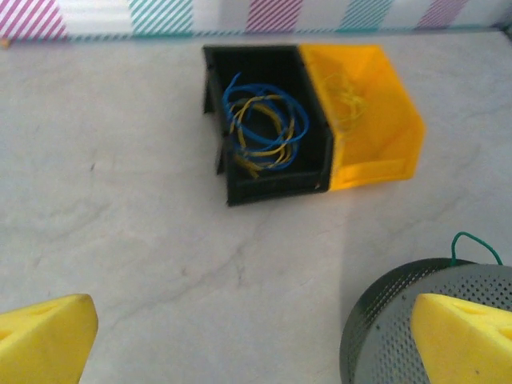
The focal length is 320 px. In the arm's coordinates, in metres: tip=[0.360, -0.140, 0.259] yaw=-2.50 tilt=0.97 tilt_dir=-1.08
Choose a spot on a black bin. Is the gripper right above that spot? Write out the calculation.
Black bin: at (276, 66)
Going straight down, the gripper lands at: (202, 348)
Error right in the picture ≈ 0.067 m
Error up in the picture ≈ 0.316 m
Picture right, in the arm's axes = (cos(yaw), sin(yaw)) = (cos(-2.50), sin(-2.50)) = (-0.801, -0.598)
Picture up, in the arm's axes = (-sin(yaw), cos(yaw)) = (0.598, -0.801)
Move = error right * picture right + error up * picture up = 0.067 * (-0.801, -0.598) + 0.316 * (0.598, -0.801) = (0.135, -0.293) m
New position = tip + move = (0.360, -0.140) + (0.135, -0.293) = (0.495, -0.433) m
Length of the move = sqrt(0.135^2 + (-0.293)^2) = 0.323 m
Lined up (within 0.02 m)? 0.323 >= 0.02, so no
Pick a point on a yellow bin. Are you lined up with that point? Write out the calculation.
Yellow bin: at (376, 123)
Going straight down, the gripper lands at: (202, 348)
Error right in the picture ≈ 0.218 m
Error up in the picture ≈ 0.277 m
Picture right, in the arm's axes = (cos(yaw), sin(yaw)) = (cos(-2.50), sin(-2.50)) = (-0.801, -0.598)
Picture up, in the arm's axes = (-sin(yaw), cos(yaw)) = (0.598, -0.801)
Move = error right * picture right + error up * picture up = 0.218 * (-0.801, -0.598) + 0.277 * (0.598, -0.801) = (-0.009, -0.352) m
New position = tip + move = (0.360, -0.140) + (-0.009, -0.352) = (0.351, -0.492) m
Length of the move = sqrt((-0.009)^2 + (-0.352)^2) = 0.352 m
Lined up (within 0.02 m)? 0.352 >= 0.02, so no
